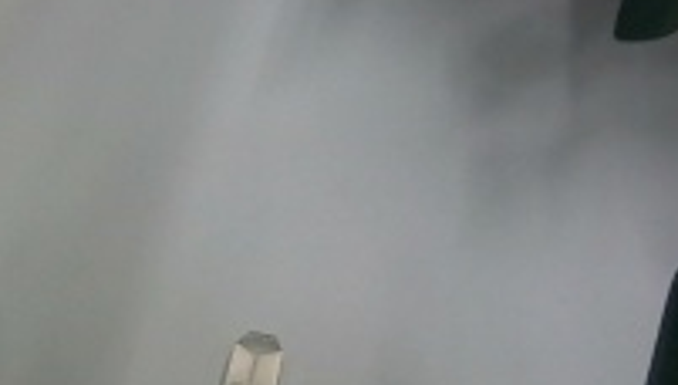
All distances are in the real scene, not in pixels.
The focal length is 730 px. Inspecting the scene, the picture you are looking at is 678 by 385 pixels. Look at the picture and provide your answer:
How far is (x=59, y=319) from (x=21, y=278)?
0.017 m

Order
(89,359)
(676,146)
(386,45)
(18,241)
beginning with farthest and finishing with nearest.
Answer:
1. (386,45)
2. (676,146)
3. (18,241)
4. (89,359)

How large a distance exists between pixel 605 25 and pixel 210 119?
0.439 ft

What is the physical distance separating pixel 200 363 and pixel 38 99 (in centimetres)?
10.9

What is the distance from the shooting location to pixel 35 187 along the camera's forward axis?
20.4 centimetres

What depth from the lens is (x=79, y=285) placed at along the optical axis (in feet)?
0.606

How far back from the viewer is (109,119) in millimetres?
223

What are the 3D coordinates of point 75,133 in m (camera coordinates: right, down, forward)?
(-0.081, -0.019, 0.218)

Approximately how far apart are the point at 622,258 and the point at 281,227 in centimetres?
8.9

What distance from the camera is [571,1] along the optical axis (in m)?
0.269

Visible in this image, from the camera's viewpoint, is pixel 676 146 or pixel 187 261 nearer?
pixel 187 261

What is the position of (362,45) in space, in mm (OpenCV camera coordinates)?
(6, -48, 251)

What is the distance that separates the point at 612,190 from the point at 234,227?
0.344 ft

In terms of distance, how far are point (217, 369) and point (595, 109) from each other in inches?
5.49

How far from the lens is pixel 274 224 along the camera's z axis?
0.202 meters

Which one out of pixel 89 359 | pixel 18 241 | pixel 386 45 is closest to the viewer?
pixel 89 359

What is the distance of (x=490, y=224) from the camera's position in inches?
8.17

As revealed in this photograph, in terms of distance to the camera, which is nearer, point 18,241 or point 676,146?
point 18,241

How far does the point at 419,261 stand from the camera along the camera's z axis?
198mm

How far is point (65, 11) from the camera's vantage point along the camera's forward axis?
0.254m

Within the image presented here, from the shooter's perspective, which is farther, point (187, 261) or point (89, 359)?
point (187, 261)

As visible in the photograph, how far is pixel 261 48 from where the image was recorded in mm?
247

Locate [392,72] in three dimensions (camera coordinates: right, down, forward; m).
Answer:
(0.016, -0.037, 0.243)
